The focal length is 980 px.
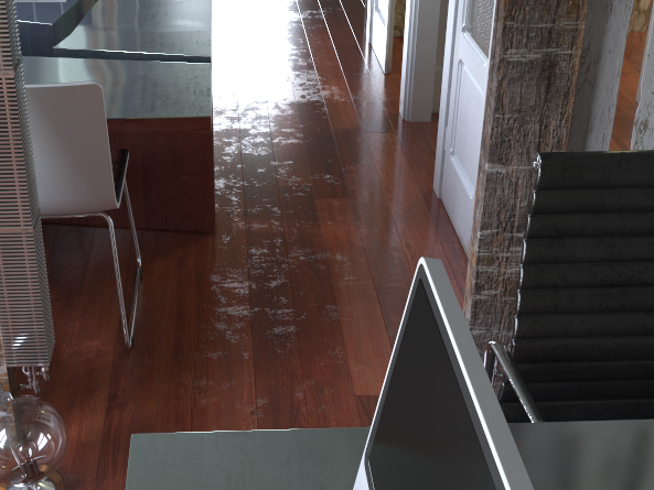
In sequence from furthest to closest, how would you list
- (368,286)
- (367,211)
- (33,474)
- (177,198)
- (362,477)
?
(367,211)
(177,198)
(368,286)
(33,474)
(362,477)

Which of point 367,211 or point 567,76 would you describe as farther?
point 367,211

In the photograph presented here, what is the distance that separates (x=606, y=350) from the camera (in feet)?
6.70

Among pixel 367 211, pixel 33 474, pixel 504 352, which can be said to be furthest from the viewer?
pixel 367 211

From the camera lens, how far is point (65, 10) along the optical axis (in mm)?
3916

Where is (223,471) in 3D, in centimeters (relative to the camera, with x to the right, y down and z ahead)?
(-16, 36, 156)

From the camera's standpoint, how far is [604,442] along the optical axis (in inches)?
65.2

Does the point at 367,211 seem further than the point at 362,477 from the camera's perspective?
Yes

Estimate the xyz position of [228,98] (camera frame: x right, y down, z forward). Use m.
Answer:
(-0.49, -0.74, 4.86)

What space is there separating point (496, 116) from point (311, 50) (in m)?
3.48

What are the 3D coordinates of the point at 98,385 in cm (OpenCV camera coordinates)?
(-67, 42, 288)

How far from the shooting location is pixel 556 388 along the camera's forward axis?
6.82 feet

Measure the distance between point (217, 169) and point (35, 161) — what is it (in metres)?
1.56

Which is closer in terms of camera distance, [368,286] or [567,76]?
[567,76]

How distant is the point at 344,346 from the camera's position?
3.09m

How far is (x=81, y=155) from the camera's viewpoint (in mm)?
2649

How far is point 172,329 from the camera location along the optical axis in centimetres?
314

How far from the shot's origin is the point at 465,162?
11.8ft

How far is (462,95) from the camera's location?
3602 mm

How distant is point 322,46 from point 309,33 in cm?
26

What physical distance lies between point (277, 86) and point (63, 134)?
2532 millimetres

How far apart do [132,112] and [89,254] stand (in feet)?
2.42

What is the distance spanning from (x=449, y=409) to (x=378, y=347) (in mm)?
2059
